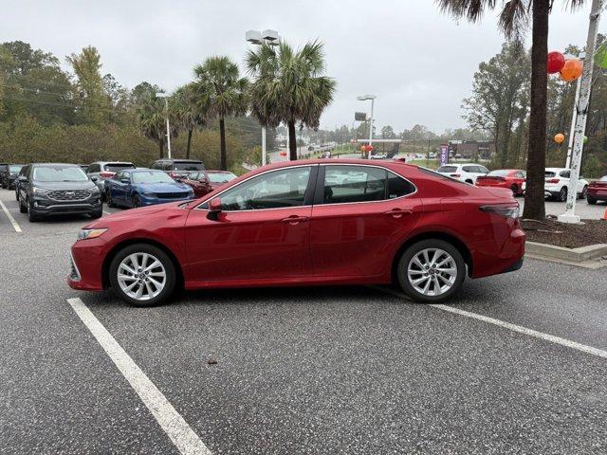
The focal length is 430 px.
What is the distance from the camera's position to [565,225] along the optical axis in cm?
884

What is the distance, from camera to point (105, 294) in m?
5.18

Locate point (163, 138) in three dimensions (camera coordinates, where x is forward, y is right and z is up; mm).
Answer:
(40844, -13161, 8342)

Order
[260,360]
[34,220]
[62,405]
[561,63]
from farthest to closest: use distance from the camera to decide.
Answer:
[34,220], [561,63], [260,360], [62,405]

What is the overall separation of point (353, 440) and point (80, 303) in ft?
12.1

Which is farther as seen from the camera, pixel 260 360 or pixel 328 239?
pixel 328 239

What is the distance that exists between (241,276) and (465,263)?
2.44 m

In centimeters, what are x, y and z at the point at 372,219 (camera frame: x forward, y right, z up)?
(457, 72, 8)

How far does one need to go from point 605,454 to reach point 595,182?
58.3 feet

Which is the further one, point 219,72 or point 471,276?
point 219,72

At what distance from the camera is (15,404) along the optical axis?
2836 millimetres

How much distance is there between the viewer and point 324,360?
3.44 meters

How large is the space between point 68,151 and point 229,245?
143 feet

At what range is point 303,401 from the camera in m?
2.86

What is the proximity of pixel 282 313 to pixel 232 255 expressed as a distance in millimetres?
794

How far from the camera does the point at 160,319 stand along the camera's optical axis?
4320mm

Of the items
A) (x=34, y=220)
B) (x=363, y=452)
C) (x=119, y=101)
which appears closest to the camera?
(x=363, y=452)

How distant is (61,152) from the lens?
41281 millimetres

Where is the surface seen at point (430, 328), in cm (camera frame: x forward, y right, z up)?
(409, 119, -95)

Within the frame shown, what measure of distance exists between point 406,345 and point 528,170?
262 inches

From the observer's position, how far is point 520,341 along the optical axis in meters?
3.79

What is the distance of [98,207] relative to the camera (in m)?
11.8

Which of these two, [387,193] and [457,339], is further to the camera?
[387,193]
